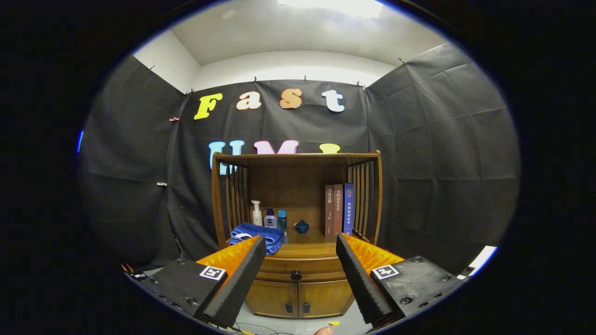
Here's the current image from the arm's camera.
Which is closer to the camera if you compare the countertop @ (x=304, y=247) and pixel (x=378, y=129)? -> countertop @ (x=304, y=247)
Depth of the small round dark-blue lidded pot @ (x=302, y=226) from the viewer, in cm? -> 65.6
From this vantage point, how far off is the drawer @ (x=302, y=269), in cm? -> 43.2
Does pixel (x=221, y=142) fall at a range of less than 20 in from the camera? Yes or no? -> No
